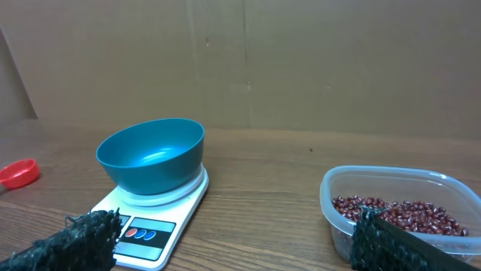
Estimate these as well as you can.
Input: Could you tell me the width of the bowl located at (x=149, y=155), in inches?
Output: Around 5.3 inches, I'd say.
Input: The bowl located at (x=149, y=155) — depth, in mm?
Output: Maybe 456 millimetres.
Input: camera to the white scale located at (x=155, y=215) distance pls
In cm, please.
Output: Its depth is about 34.3 centimetres.
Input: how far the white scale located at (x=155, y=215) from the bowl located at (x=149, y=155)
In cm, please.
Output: ~14.4 centimetres
